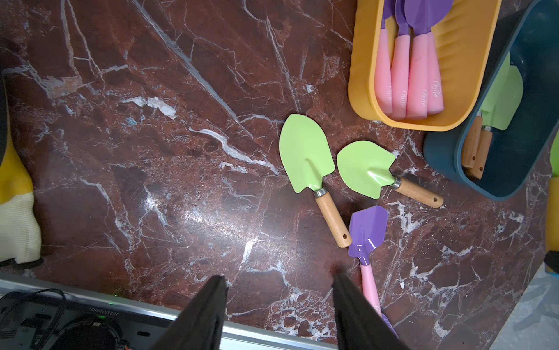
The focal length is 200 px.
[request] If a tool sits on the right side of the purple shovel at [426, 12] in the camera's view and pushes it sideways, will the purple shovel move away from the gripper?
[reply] No.
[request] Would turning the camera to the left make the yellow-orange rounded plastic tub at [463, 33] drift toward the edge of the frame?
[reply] Yes.
